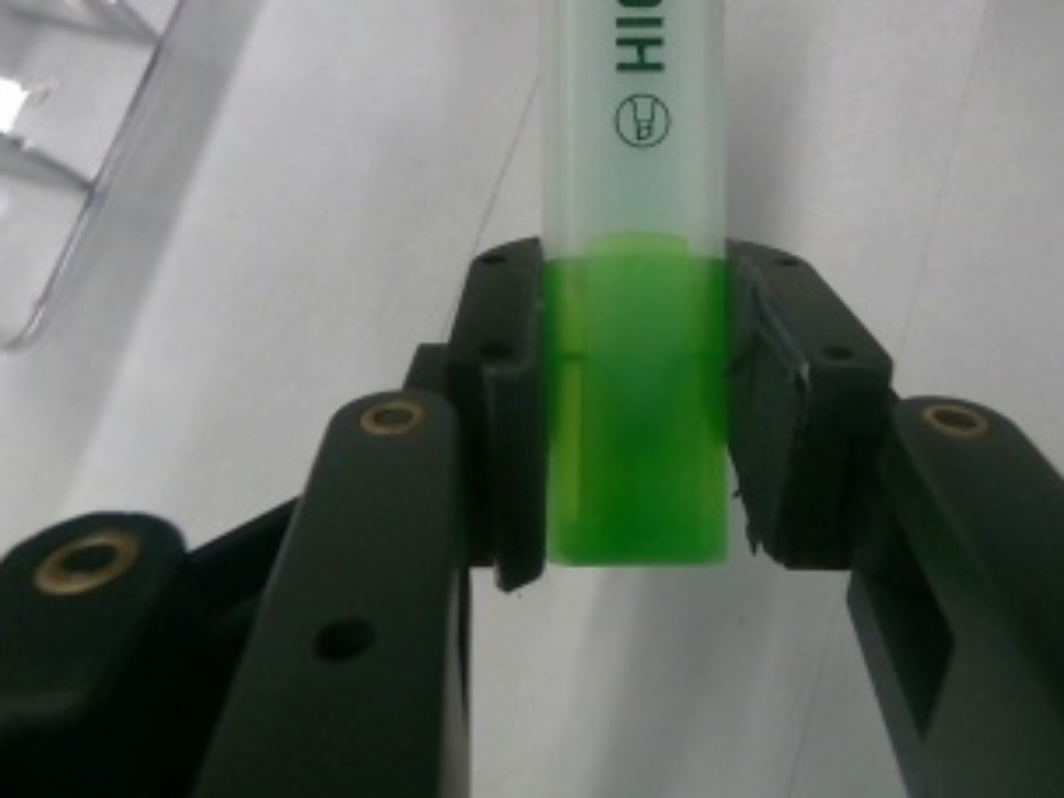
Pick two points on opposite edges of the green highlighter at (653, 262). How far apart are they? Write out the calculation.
Actual span ≈ 2.1 cm
Edges: (547, 262), (722, 262)
Apparent span = 722 - 547 = 175 px
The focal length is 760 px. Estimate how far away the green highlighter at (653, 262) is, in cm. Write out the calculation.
Depth = focal length × actual span / apparent span = 760 × 2.1 / 175 = 9.1 cm
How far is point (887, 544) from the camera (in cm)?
7.9
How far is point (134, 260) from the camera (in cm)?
18.1
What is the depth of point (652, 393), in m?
0.09
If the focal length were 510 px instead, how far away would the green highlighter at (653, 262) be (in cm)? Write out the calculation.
Depth = focal length × actual span / apparent span = 510 × 2.1 / 175 = 6.1 cm
